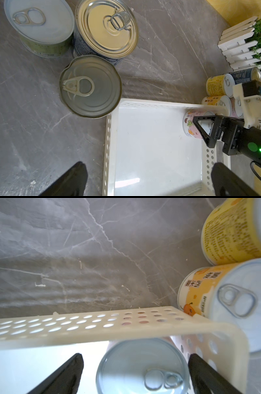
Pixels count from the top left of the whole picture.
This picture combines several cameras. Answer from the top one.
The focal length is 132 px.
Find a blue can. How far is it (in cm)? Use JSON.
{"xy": [106, 25], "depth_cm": 18.0}
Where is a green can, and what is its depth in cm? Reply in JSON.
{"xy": [38, 19], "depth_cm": 17.7}
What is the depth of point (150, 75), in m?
0.344
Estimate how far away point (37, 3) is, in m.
0.177
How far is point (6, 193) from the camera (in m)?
0.190
